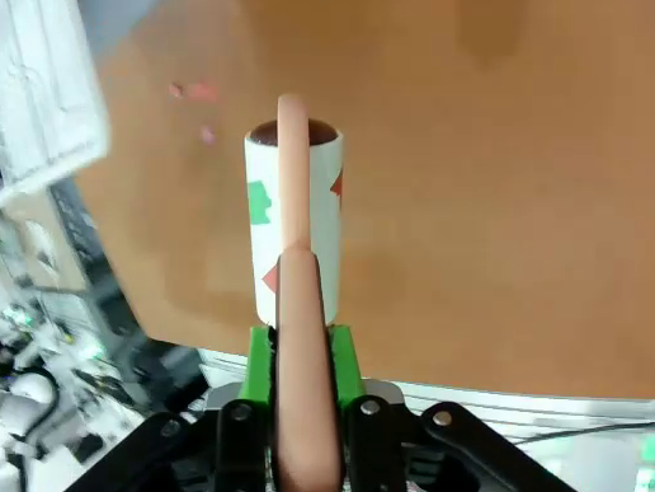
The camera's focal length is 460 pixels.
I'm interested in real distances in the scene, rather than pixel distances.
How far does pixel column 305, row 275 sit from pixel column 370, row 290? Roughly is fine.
405 mm

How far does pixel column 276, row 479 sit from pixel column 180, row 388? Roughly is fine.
2315 mm

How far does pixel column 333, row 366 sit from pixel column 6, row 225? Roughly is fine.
2957 mm

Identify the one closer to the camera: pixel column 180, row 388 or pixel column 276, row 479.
pixel column 276, row 479

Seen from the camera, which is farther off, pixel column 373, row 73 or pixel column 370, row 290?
pixel column 370, row 290

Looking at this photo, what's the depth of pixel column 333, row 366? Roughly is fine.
135 mm

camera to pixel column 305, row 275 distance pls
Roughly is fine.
158 mm

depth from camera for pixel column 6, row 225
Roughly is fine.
2341 mm

